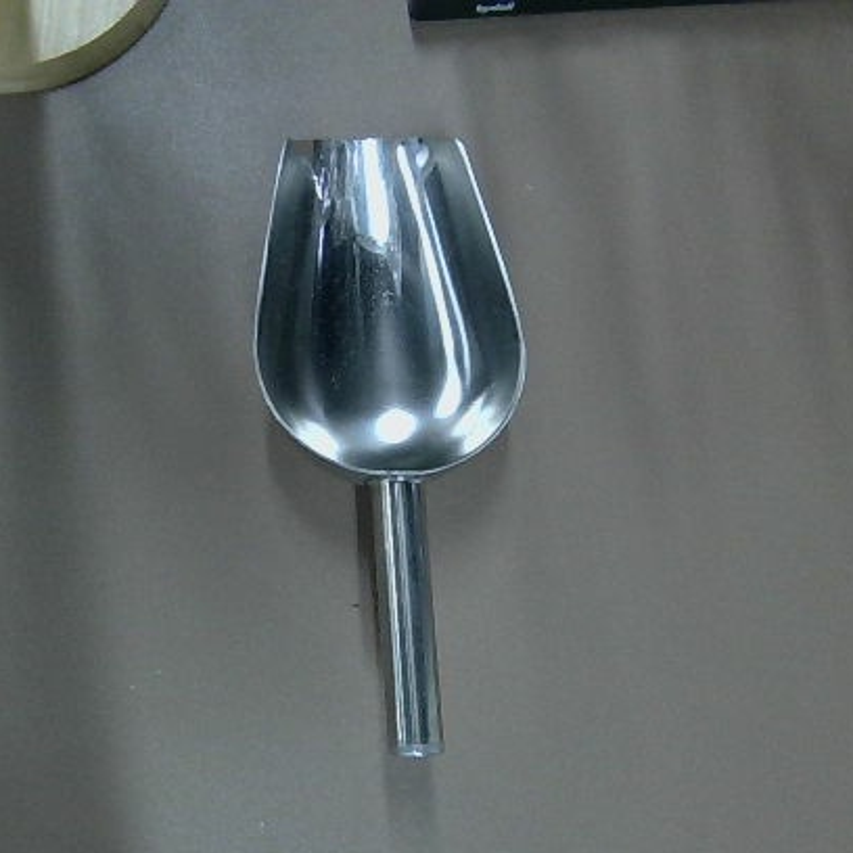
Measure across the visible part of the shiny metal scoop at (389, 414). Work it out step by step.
Physical size ~ 19.6 cm
Edges: (389, 139), (389, 655)
Size in pixels = 655 - 139 = 516 px
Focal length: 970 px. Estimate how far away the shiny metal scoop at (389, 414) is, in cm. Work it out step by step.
Distance = focal length * physical size / size in pixels = 970 * 19.6 / 516 = 36.8 cm
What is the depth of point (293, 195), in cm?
36.3
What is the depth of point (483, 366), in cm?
34.8
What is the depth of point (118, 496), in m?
0.373
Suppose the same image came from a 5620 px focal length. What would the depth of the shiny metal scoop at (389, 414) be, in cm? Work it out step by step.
Distance = focal length * physical size / size in pixels = 5620 * 19.6 / 516 = 213.5 cm
